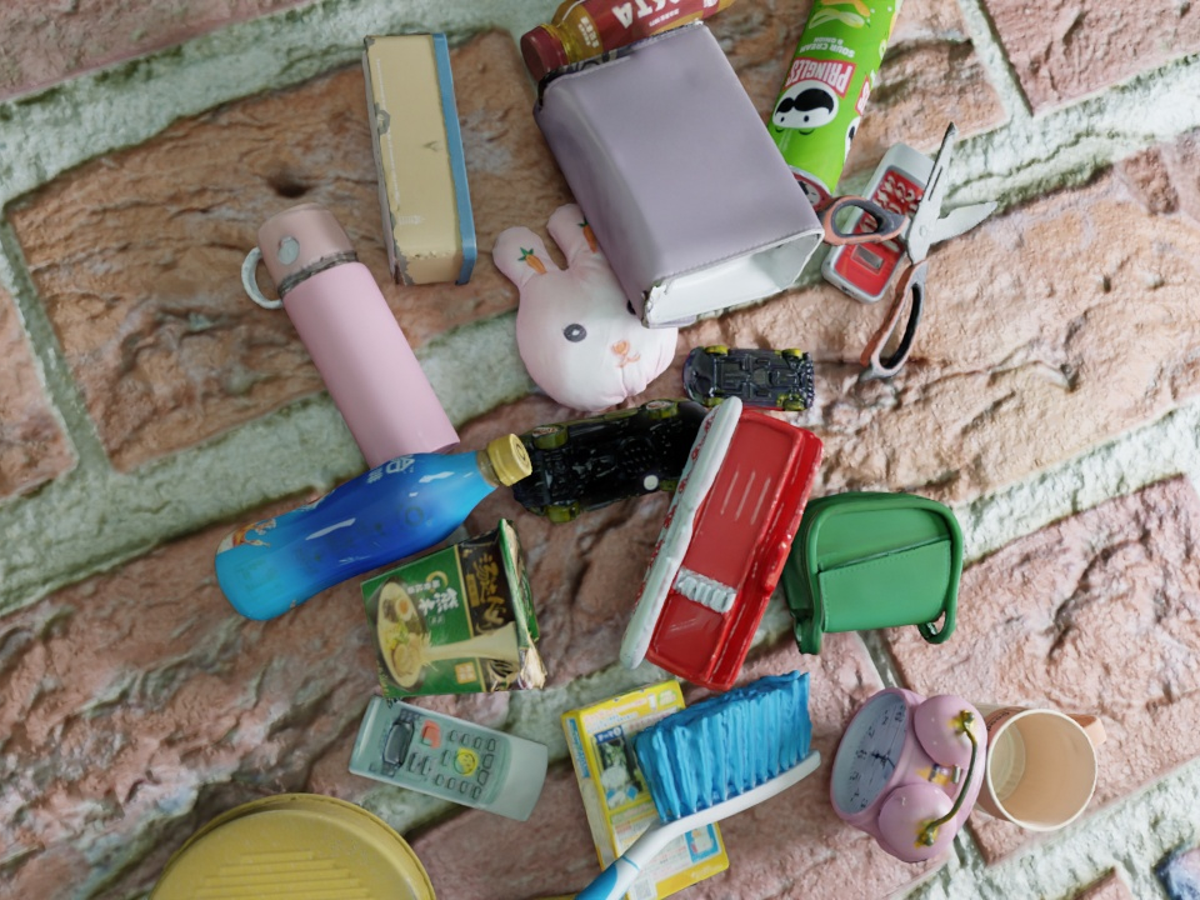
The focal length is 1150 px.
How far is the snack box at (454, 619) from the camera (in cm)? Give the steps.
Edge pixels: (501, 519), (533, 689)
True span parallel to the image plane ≈ 11.8 cm
Span in the image = √((533 − 501)² + (689 − 519)²) = 173 px
Distance from the camera = focal length × true span ÷ span in the image = 1150 × 11.8 ÷ 173 = 78.4 cm
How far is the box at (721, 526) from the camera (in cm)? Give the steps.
Edge pixels: (771, 414), (676, 675)
True span parallel to the image plane ≈ 19.4 cm
Span in the image = √((771 − 676)² + (675 − 414)²) = 278 px
Distance from the camera = focal length × true span ÷ span in the image = 1150 × 19.4 ÷ 278 = 80.3 cm
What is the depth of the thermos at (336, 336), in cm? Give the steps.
Edge pixels: (274, 215), (423, 453)
True span parallel to the image plane ≈ 19.9 cm
Span in the image = √((423 − 274)² + (453 − 215)²) = 281 px
Distance from the camera = focal length × true span ÷ span in the image = 1150 × 19.9 ÷ 281 = 81.4 cm
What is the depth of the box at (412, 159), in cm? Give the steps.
Edge pixels: (401, 35), (437, 283)
True span parallel to the image plane ≈ 18.1 cm
Span in the image = √((437 − 401)² + (283 − 35)²) = 251 px
Distance from the camera = focal length × true span ÷ span in the image = 1150 × 18.1 ÷ 251 = 82.9 cm
